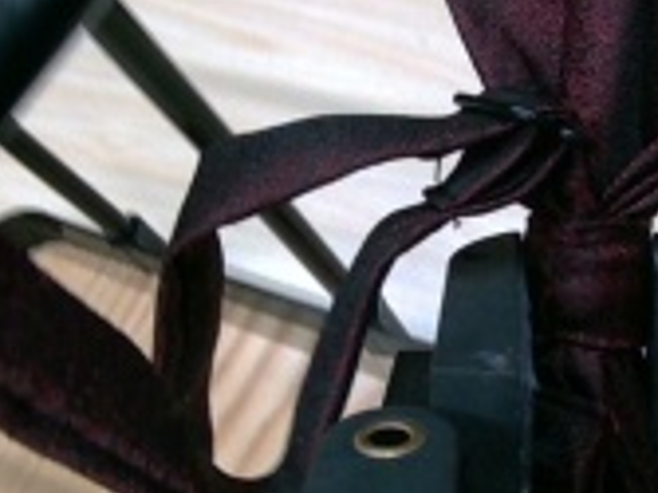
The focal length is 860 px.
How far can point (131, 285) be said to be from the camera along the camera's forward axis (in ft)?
1.008

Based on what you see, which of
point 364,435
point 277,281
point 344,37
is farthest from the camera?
point 344,37

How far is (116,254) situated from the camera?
0.314m

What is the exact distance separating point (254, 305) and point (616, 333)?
201 millimetres

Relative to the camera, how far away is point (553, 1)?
0.094m

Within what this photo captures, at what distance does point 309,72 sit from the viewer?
348 millimetres

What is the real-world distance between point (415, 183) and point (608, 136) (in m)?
0.210

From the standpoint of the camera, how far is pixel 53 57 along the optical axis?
3.37 inches

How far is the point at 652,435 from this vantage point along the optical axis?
0.087m

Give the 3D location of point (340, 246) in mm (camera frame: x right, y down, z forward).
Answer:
(5, 0, 296)

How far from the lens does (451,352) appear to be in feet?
0.260

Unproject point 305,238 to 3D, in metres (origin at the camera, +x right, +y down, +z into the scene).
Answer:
(-0.005, -0.002, 0.202)

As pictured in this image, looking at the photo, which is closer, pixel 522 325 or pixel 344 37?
pixel 522 325

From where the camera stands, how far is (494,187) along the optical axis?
94 millimetres

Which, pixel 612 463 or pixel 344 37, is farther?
pixel 344 37

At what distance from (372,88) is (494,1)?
23.6 centimetres

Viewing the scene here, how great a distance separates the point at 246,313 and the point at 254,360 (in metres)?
0.017

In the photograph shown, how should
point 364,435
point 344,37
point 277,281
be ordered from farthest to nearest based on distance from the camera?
point 344,37, point 277,281, point 364,435

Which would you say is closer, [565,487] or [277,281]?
[565,487]

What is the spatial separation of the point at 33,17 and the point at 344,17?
11.23 inches

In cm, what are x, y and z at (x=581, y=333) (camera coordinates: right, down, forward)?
(2.8, 1.0, 9.2)

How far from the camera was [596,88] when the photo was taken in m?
0.089
